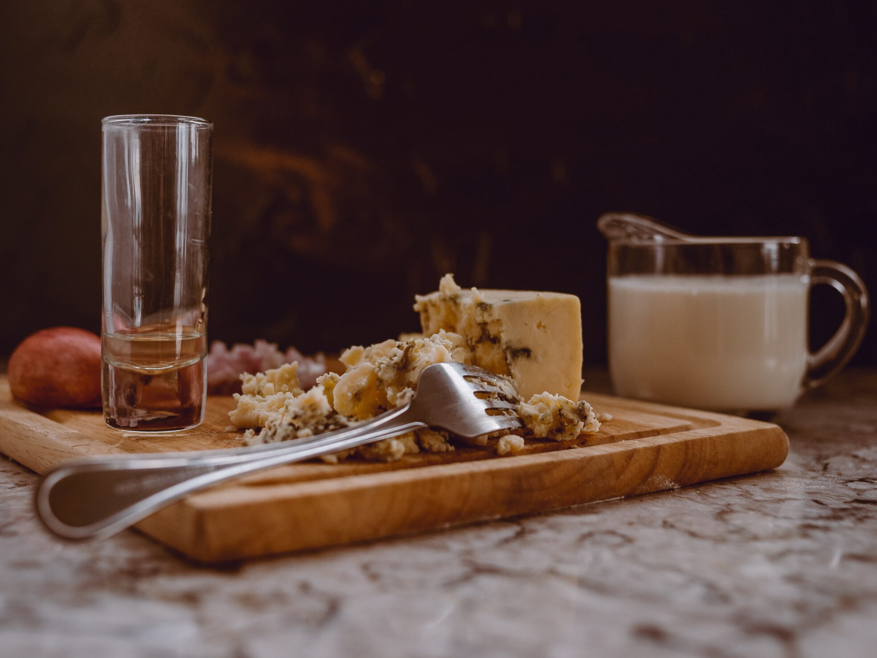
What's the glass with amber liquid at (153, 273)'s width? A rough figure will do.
36 mm or so.

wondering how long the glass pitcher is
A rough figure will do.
I'd guess 112 mm.

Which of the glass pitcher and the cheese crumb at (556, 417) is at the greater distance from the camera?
The glass pitcher, it's more distant.

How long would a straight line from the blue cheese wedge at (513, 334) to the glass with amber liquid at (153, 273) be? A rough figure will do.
Best guess: 136 mm.

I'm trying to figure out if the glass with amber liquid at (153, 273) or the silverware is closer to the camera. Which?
Going with the silverware.

